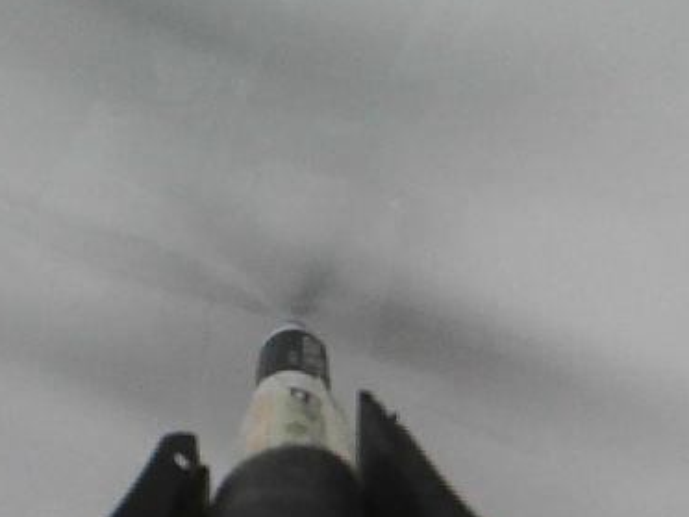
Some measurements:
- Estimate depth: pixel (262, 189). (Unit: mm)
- Around 202 mm
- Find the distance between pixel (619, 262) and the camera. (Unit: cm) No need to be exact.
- Around 19 cm
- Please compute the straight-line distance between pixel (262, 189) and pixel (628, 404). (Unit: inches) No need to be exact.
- Around 4 in
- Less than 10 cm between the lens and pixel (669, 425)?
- No
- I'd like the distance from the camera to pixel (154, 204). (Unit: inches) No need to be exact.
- Around 8 in
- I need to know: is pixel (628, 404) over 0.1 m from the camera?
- Yes
